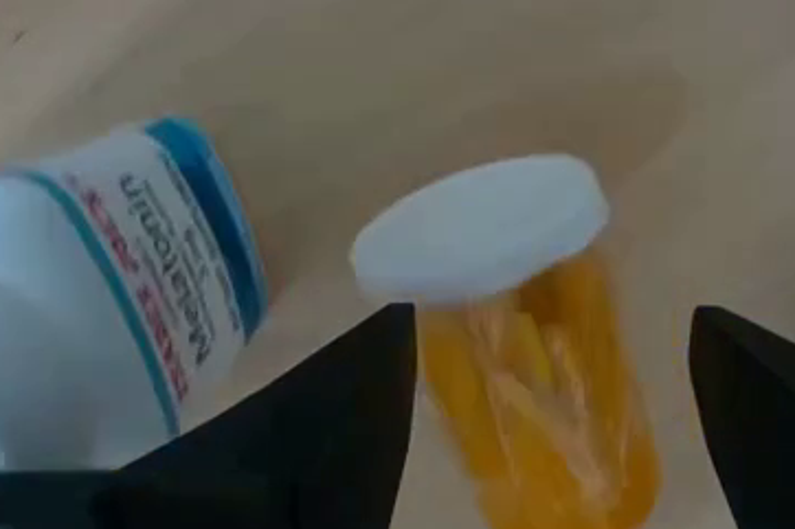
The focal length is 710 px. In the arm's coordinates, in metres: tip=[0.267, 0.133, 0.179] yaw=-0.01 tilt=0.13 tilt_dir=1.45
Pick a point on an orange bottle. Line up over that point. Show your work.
Orange bottle: pixel (530, 380)
Going straight down, the gripper lands at: (561, 326)
Offset right in the picture ≈ -0.005 m
Offset up in the picture ≈ -0.010 m
Picture right, in the arm's axes = (cos(yaw), sin(yaw)) = (cos(-0.01), sin(-0.01)) = (1.000, -0.010)
Picture up, in the arm's axes = (-sin(yaw), cos(yaw)) = (0.010, 1.000)
Move = offset right × picture right + offset up × picture up = -0.005 × (1.000, -0.010) + (-0.010) × (0.010, 1.000) = (-0.005, -0.010) m
New position = tip + move = (0.267, 0.133) + (-0.005, -0.010) = (0.262, 0.123) m
Length of the move = √((-0.005)² + (-0.010)²) = 0.011 m
Lined up already (within 0.02 m)? 0.011 < 0.02, so yes
